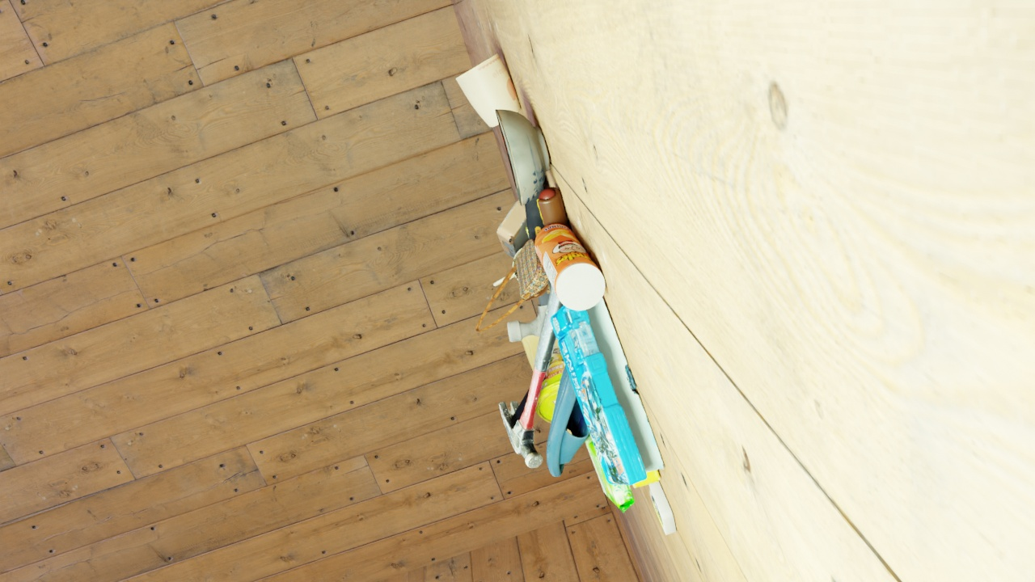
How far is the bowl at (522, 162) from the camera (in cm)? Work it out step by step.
Edge pixels: (499, 109), (526, 204)
Physical size ≈ 14.5 cm
Size in pixels = √((526 - 499)² + (204 - 109)²) = 99 px
Focal length ≈ 740 px
Distance = focal length · physical size / size in pixels = 740 · 14.5 / 99 = 108.4 cm
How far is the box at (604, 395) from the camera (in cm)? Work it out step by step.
Edge pixels: (564, 305), (627, 484)
Physical size ≈ 25.4 cm
Size in pixels = √((627 - 564)² + (484 - 305)²) = 190 px
Distance = focal length · physical size / size in pixels = 740 · 25.4 / 190 = 98.9 cm
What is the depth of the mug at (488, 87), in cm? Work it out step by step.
Edge pixels: (466, 71), (498, 125)
Physical size ≈ 11.1 cm
Size in pixels = √((498 - 466)² + (125 - 71)²) = 63 px
Distance = focal length · physical size / size in pixels = 740 · 11.1 / 63 = 130.4 cm
